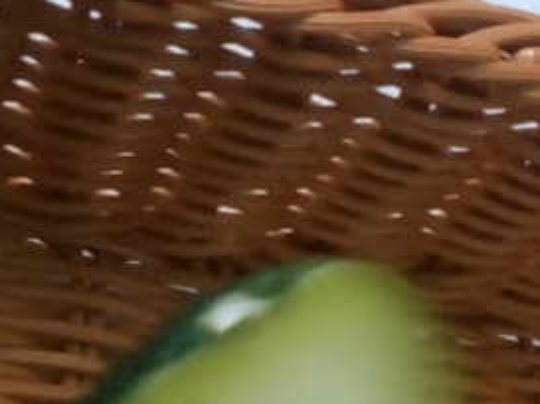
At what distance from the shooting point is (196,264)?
215 millimetres

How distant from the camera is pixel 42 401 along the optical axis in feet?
0.654

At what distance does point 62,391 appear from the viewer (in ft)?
0.660

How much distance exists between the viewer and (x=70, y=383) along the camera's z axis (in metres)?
0.202

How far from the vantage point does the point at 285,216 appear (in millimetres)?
213

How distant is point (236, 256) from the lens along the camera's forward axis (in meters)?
0.217

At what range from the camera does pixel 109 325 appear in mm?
206

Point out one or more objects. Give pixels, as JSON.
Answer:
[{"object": "wicker basket", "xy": [179, 54]}]
